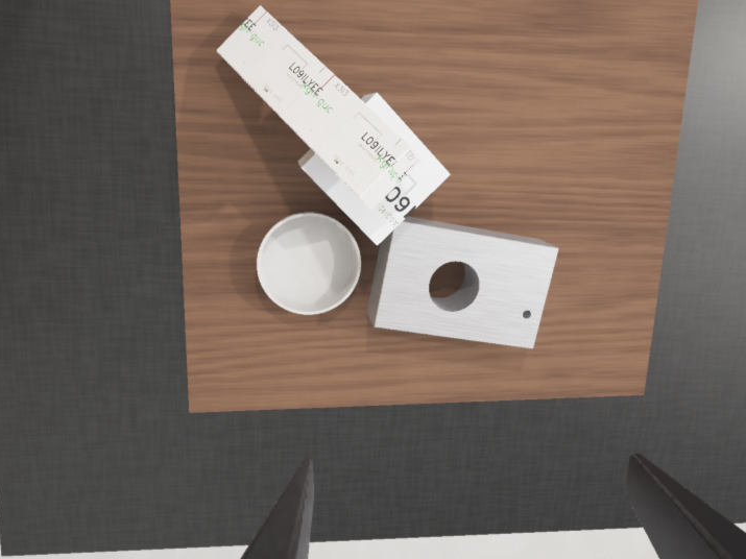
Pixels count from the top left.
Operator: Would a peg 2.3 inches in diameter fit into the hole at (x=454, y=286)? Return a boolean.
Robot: False
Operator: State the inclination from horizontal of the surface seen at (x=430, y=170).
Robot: 0°
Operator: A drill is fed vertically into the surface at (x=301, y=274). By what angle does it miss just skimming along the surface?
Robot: 90°
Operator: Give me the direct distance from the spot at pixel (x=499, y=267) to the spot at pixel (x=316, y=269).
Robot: 5.3 inches
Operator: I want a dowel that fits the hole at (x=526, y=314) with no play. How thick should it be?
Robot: 0.3 inches
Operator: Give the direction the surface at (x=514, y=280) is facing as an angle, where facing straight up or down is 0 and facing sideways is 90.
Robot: 0°
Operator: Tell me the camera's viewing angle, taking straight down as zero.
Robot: 17°
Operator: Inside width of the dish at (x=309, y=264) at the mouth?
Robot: 2.8 inches
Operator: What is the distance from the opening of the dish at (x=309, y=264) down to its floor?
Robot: 0.6 inches
